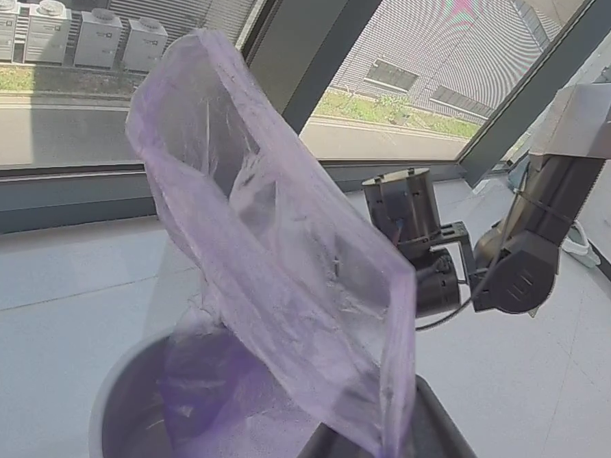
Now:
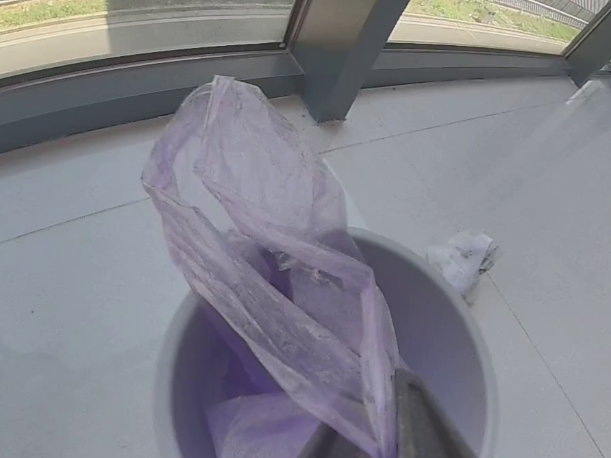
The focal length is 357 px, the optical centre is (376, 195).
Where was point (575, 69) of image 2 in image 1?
[468, 172]
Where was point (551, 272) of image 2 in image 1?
[440, 357]
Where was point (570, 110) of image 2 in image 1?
[467, 209]
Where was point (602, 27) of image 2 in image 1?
[495, 127]
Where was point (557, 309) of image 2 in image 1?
[446, 389]
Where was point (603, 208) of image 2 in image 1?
hidden
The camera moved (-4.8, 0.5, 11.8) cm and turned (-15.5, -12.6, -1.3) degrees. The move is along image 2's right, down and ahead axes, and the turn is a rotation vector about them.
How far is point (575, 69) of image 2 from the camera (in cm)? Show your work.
In image 1: (468, 172)
Lens distortion: too large to triangulate
Depth by eye ≈ 155.3 cm
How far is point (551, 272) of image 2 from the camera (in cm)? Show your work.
In image 1: (440, 357)
Lens distortion: too large to triangulate
Depth by eye ≈ 72.1 cm
